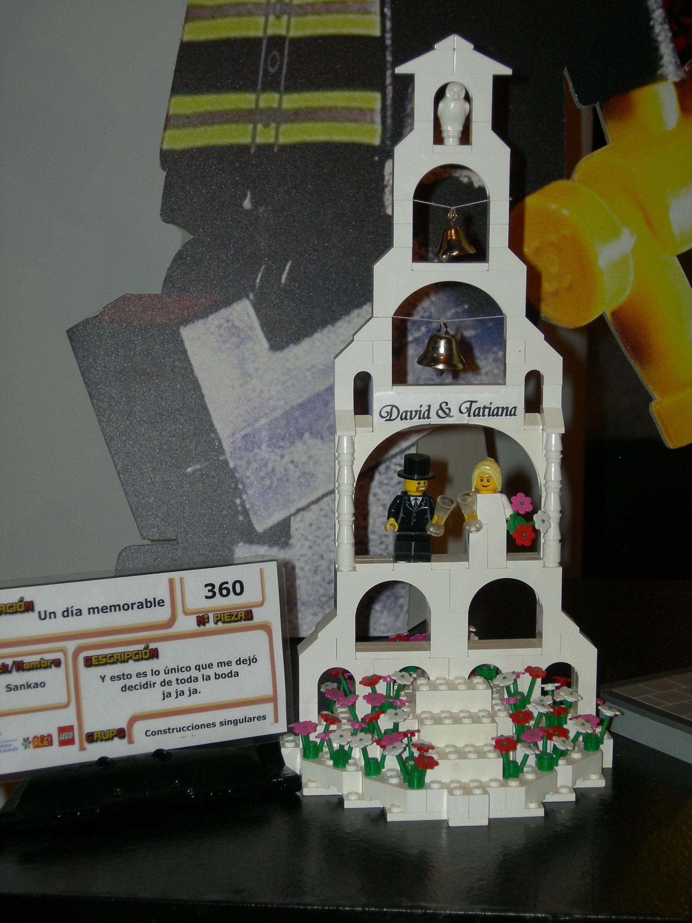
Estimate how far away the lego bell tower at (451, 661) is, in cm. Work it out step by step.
Edge pixels: (401, 63), (456, 826)
Actual size ~ 32.1 cm
Size in pixels = sqrt((456 - 401)**2 + (826 - 63)**2) = 765 px
Focal length ~ 1970 px
Depth = focal length * actual size / size in pixels = 1970 * 32.1 / 765 = 82.7 cm
